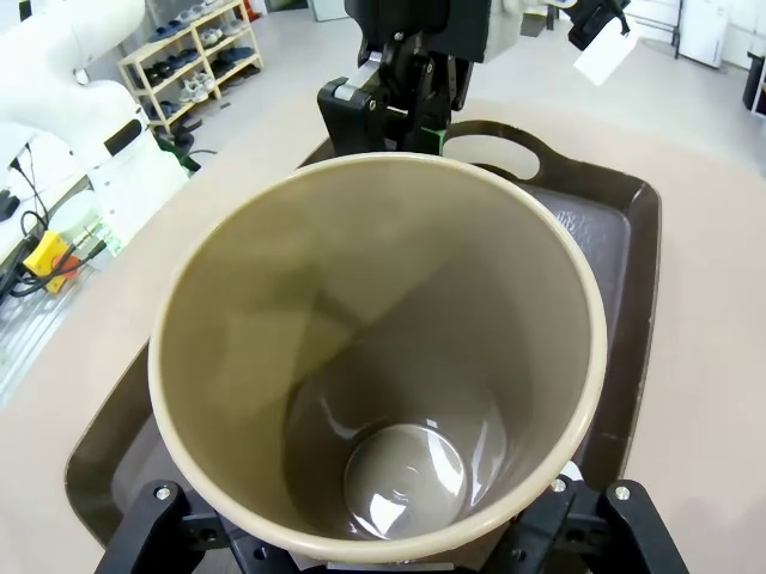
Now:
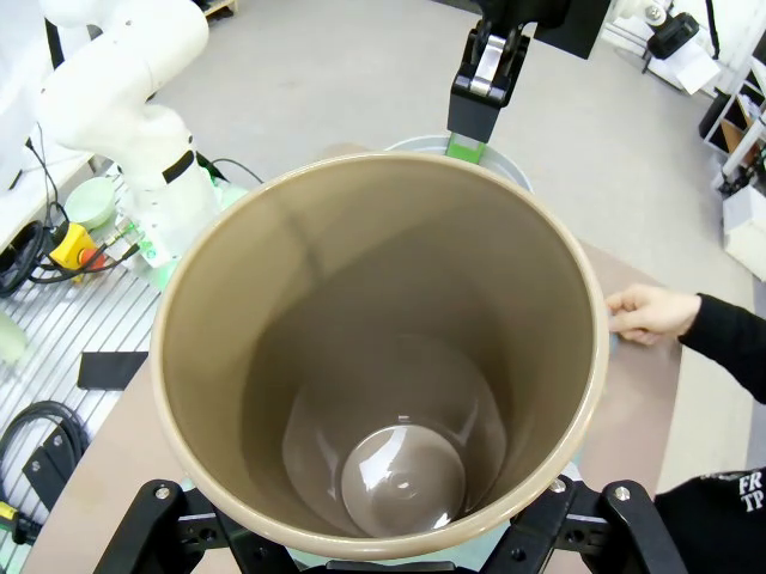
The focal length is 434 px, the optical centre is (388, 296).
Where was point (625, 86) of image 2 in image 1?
[660, 73]
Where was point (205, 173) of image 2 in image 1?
[170, 158]
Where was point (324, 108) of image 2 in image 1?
hidden
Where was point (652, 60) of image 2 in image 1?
[681, 45]
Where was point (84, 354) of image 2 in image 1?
hidden
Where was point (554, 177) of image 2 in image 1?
hidden
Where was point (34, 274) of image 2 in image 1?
[15, 289]
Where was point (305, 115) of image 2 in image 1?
hidden
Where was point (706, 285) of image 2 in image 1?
out of view
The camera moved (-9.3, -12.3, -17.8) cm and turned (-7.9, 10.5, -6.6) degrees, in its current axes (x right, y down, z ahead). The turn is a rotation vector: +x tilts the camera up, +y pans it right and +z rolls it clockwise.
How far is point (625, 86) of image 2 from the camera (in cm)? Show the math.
Match in image 1: (660, 73)
Lens distortion: too large to triangulate
Depth ≈ 245.0 cm
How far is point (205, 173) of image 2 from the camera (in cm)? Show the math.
Match in image 1: (170, 158)
Lens distortion: too large to triangulate
Depth ≈ 64.0 cm
